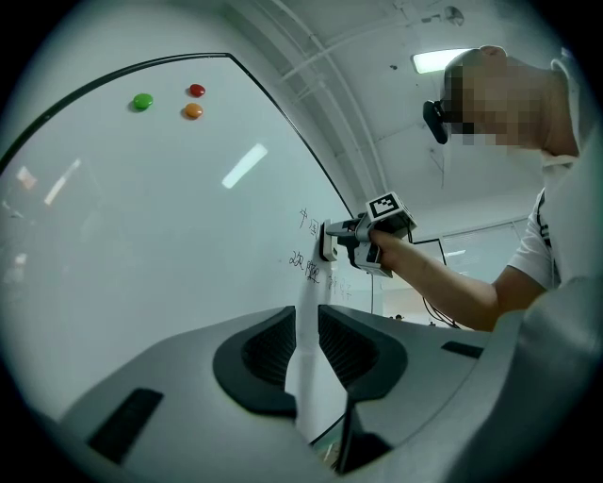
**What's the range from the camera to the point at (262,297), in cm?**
20.5

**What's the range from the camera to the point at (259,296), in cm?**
20.2

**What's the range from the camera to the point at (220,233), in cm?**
17.1

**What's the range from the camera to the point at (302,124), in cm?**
133.1

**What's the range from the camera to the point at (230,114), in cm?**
20.1

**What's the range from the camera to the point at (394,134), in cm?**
158.1

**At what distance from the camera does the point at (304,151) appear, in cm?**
41.2

